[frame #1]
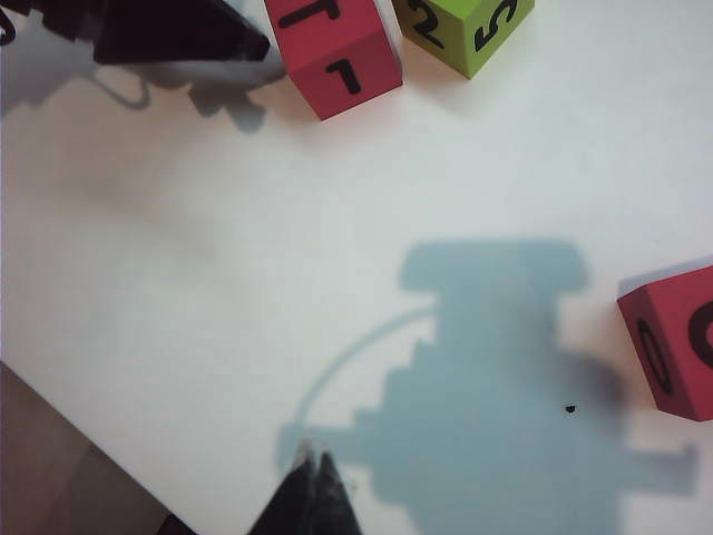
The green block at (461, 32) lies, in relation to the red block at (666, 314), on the left side of it in the image.
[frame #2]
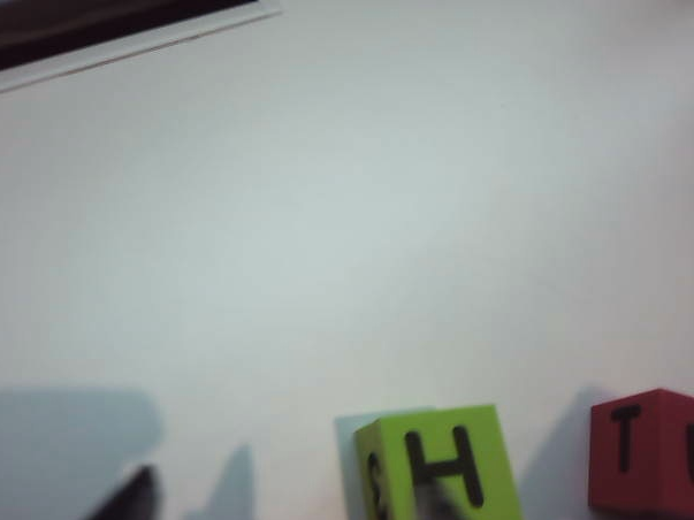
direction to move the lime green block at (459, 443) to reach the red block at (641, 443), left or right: right
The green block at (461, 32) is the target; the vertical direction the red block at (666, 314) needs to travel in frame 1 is up.
